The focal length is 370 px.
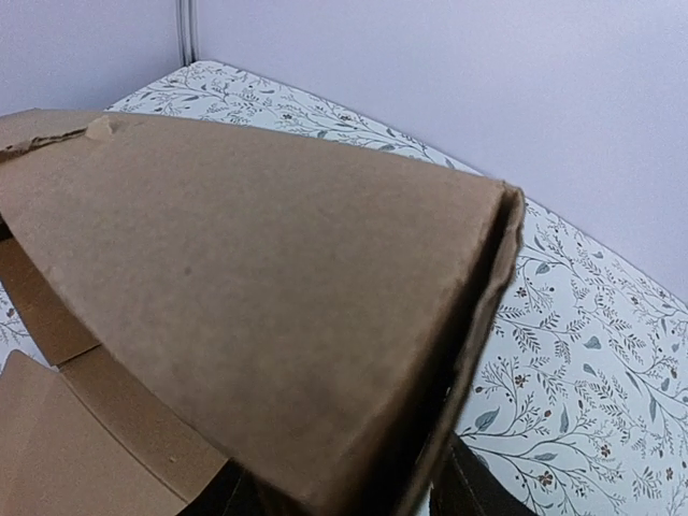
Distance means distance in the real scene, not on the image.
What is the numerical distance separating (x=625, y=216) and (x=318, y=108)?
518 millimetres

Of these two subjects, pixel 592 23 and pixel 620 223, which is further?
pixel 620 223

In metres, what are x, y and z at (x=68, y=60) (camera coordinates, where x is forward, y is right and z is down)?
(0.435, -0.469, -0.330)

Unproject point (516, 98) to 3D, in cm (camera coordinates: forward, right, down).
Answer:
(43.1, 23.3, -21.4)

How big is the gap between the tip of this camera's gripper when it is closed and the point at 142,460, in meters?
0.218

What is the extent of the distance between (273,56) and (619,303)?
0.693m

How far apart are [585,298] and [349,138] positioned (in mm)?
406

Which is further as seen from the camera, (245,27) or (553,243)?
(245,27)

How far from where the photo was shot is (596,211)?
1.515ft

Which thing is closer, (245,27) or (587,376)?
(587,376)

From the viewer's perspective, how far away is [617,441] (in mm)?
294

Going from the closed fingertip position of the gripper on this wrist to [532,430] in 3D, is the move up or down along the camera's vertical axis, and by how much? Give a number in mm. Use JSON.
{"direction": "down", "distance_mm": 119}

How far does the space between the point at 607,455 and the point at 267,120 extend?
0.637 meters

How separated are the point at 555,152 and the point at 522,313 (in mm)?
241

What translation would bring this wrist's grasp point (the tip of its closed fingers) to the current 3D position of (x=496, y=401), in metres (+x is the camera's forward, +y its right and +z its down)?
(0.223, 0.145, 0.088)

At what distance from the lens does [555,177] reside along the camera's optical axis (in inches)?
18.56

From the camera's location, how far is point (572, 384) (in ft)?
1.098

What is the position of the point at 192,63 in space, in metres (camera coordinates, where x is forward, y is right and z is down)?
(0.639, -0.313, -0.394)

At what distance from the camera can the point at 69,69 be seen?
1.467 ft

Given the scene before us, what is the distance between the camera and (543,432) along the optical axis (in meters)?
0.299

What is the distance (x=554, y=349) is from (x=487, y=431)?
5.27 inches

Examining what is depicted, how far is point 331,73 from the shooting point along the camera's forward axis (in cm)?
55.7

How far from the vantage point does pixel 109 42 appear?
487 millimetres

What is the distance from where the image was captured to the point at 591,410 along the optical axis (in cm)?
31.7

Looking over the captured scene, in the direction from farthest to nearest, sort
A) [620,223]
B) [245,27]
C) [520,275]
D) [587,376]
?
[245,27] → [620,223] → [520,275] → [587,376]

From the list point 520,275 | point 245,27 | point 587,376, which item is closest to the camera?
point 587,376

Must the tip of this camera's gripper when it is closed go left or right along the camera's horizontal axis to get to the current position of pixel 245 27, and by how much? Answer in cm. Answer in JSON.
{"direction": "left", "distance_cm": 18.5}
